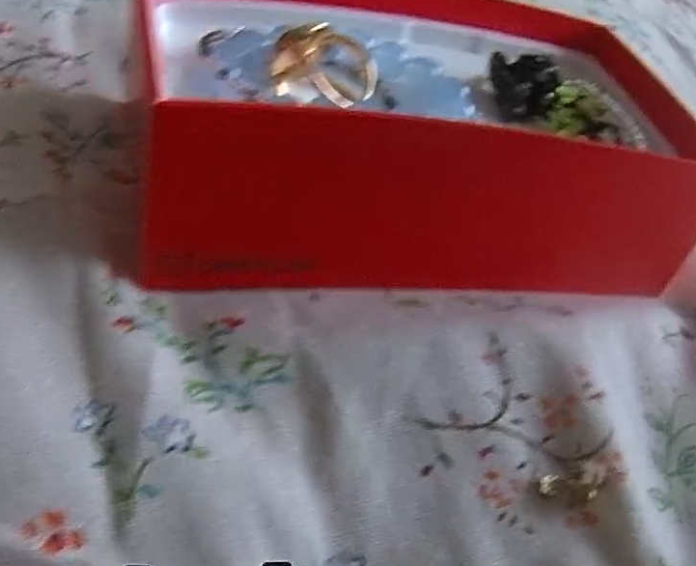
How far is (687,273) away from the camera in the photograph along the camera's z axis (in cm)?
24.7

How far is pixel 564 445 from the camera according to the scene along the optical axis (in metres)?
0.176

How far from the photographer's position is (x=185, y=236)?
17.0 centimetres

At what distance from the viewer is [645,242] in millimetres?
214

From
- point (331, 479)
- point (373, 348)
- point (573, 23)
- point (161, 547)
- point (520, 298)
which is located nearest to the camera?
point (161, 547)

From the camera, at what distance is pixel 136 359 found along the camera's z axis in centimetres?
15.7

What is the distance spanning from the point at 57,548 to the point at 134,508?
0.059 ft

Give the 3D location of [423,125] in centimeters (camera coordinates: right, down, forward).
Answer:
(1.8, -3.7, 16.4)

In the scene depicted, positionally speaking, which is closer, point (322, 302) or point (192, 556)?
point (192, 556)

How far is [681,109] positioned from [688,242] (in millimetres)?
48

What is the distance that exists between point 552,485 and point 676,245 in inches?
3.97

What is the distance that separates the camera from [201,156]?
15.5 cm

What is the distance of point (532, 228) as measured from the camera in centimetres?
19.8

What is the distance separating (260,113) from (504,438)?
0.098 meters

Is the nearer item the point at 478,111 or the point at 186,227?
the point at 186,227

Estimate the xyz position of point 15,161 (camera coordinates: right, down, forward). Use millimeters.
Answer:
(-97, -39, 193)

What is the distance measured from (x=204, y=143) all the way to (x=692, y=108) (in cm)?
31.7

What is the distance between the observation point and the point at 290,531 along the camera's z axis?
14.1 centimetres

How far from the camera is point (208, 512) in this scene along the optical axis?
137mm

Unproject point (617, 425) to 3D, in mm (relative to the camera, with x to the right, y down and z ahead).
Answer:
(77, 37, 186)

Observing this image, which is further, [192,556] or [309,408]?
[309,408]

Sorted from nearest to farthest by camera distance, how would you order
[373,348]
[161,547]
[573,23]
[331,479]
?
[161,547] → [331,479] → [373,348] → [573,23]

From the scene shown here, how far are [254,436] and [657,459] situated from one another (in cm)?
11.6
